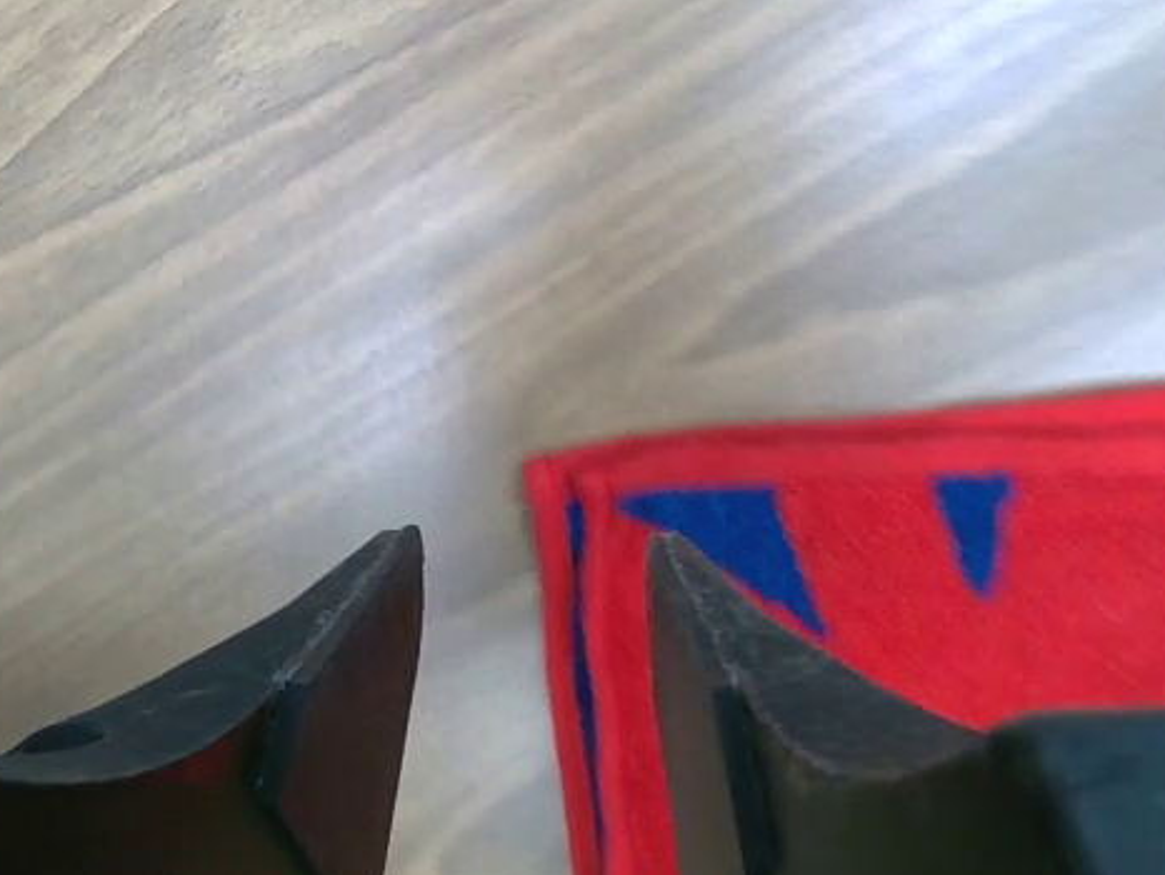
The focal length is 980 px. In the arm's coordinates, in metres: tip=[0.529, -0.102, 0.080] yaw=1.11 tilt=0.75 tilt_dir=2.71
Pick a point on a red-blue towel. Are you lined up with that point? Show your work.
Red-blue towel: at (1148, 543)
Where the gripper would land, going straight down: (549, 489)
Offset right in the image ≈ 0.123 m
Offset up in the image ≈ -0.013 m
Image right, in the arm's axes = (cos(yaw), sin(yaw)) = (cos(1.11), sin(1.11)) = (0.445, 0.896)
Image up, in the arm's axes = (-sin(yaw), cos(yaw)) = (-0.896, 0.445)
Move = offset right × image right + offset up × image up = 0.123 × (0.445, 0.896) + (-0.013) × (-0.896, 0.445) = (0.066, 0.104) m
Goal = tip + move = (0.529, -0.102) + (0.066, 0.104) = (0.595, 0.002) m
Length of the move = √(0.066² + 0.104²) = 0.123 m
Lined up (within 0.02 m)? 0.123 ≥ 0.02, so no
